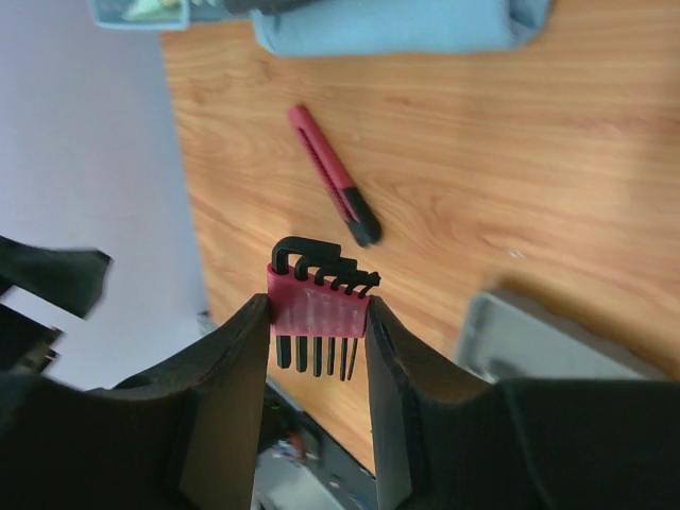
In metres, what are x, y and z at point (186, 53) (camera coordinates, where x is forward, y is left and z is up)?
(0.558, 0.205, 0.270)

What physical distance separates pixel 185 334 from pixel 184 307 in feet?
0.209

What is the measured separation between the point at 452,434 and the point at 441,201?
0.275 m

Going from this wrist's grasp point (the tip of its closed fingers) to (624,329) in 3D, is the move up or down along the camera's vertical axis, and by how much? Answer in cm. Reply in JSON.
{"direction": "down", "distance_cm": 2.6}

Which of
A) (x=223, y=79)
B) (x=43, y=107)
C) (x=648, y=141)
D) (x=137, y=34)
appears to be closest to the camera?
(x=648, y=141)

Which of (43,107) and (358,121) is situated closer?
(358,121)

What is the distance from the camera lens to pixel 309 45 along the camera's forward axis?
32.4 cm

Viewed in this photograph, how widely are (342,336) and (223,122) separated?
0.465m

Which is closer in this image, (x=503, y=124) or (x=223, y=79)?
(x=503, y=124)

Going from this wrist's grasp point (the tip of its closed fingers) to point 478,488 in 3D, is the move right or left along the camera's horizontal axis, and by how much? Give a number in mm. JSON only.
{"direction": "right", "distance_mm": 21}

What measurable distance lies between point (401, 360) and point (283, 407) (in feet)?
2.021

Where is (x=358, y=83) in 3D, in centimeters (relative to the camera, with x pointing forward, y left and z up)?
(33.6, -1.8, 13.8)

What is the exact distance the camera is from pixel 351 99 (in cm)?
34.8

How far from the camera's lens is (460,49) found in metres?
0.239

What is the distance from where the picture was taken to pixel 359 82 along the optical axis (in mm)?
334

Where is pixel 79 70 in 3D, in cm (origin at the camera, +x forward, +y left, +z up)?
(60.3, 38.0, 26.8)

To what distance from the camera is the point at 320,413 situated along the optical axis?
22.89 inches

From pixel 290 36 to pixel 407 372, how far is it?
32.2cm

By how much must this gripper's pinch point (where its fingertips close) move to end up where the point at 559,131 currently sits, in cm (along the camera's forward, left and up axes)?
(8.2, -13.2, 8.8)

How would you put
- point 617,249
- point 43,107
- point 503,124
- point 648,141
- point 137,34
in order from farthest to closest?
point 137,34
point 43,107
point 503,124
point 617,249
point 648,141

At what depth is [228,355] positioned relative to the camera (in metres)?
0.091

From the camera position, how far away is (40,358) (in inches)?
10.91

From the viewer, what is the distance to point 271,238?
1.747 feet

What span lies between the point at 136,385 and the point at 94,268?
0.744 feet

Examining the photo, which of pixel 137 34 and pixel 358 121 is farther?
pixel 137 34

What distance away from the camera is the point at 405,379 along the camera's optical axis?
0.248ft

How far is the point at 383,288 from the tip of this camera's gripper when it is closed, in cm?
24.9
